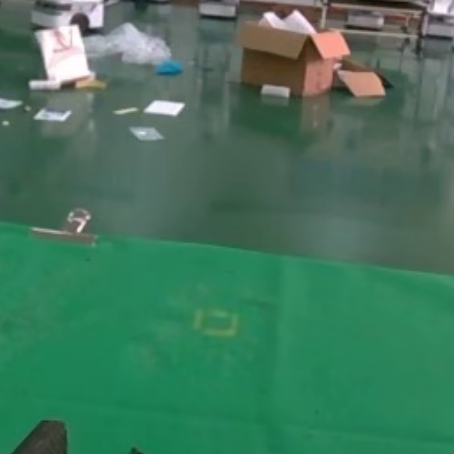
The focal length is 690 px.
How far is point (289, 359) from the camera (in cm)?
59.4
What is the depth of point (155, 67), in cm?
484.5
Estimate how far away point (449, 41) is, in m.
6.842
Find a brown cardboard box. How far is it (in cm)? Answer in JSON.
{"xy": [285, 58], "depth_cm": 422.5}
